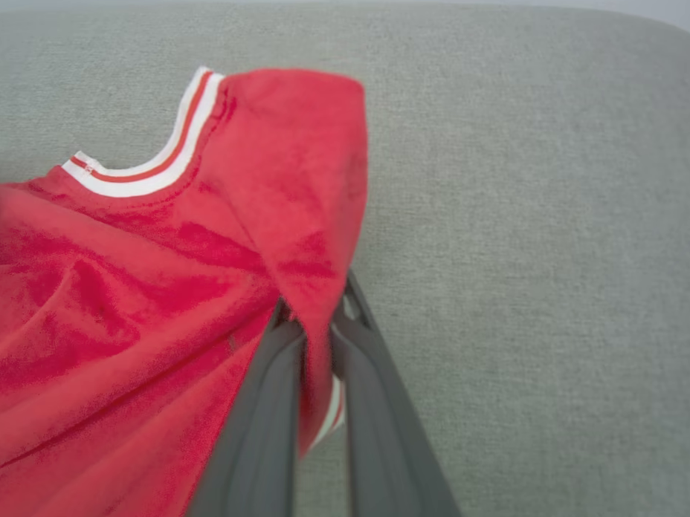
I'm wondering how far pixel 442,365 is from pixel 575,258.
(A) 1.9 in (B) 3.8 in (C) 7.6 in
B
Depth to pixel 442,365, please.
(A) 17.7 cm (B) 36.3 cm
A
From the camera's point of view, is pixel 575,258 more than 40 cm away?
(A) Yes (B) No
B
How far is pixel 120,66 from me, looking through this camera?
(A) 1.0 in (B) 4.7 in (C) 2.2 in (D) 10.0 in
D
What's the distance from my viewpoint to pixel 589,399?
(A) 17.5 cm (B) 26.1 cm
A
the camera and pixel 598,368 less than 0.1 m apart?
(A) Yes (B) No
B
